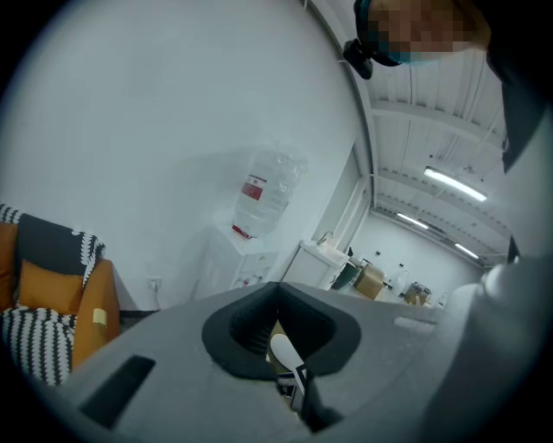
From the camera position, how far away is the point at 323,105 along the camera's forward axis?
0.900 metres

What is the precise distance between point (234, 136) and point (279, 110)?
14.03 inches

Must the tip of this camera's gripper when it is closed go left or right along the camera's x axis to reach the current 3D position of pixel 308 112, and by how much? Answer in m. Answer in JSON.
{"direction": "right", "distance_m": 0.229}

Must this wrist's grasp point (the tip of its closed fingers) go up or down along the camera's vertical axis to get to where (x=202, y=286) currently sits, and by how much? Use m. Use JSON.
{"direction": "down", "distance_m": 0.386}

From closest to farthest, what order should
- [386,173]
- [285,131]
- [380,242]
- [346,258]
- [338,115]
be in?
[285,131] → [338,115] → [346,258] → [386,173] → [380,242]

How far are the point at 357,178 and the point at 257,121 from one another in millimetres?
3216

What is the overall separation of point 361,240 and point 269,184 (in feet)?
20.826

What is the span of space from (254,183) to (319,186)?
37.86 inches

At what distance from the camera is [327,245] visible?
7.279 ft

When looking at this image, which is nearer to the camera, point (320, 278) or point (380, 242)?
point (320, 278)

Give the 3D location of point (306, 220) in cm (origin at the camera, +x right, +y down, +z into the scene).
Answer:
(32.4, 0.9, 142.8)

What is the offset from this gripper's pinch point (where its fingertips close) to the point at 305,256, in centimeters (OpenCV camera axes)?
(32.4, 38.4, 137.4)

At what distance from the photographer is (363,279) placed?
287.4 cm

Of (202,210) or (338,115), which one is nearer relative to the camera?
(202,210)

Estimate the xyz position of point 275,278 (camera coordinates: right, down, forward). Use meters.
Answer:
(-0.024, 0.705, 1.484)

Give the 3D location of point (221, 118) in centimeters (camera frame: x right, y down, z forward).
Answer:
(-26.6, -48.6, 50.5)

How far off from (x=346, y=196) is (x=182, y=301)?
3.257m

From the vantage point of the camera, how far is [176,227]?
22.49 inches

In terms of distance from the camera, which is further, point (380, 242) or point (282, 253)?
point (380, 242)

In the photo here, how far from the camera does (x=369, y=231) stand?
528.0 centimetres

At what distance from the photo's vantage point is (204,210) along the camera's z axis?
64.5 cm

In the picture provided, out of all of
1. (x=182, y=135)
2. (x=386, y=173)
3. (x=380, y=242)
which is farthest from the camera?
(x=380, y=242)

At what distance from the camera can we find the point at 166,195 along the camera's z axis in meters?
0.488

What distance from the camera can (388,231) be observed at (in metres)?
4.764

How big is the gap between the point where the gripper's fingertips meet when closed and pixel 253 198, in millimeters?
519

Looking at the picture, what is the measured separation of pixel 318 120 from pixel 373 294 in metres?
3.859

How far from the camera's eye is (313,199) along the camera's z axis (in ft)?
4.454
